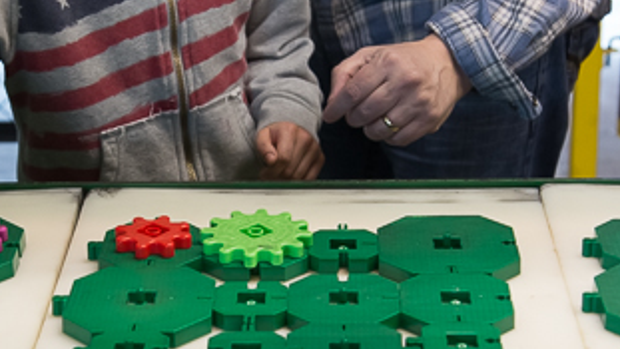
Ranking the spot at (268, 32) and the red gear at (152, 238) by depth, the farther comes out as the spot at (268, 32).
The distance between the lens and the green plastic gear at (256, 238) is 1.87 metres.
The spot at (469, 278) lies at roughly 1.78 metres from the camera.
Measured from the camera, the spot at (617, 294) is 1.74 metres away.
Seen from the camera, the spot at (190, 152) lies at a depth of 2.22 metres.
